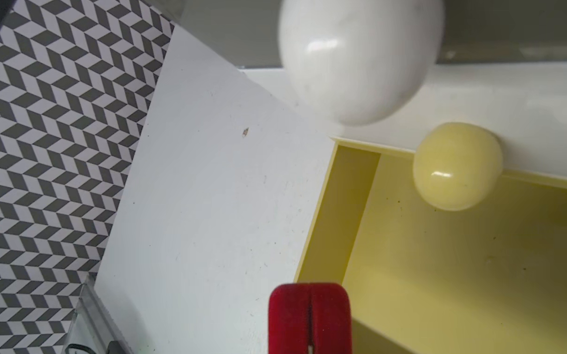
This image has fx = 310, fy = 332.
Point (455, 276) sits 18.7cm from the camera.
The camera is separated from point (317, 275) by 21.2cm.
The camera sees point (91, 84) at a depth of 57.2cm.
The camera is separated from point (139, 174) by 53.9cm.
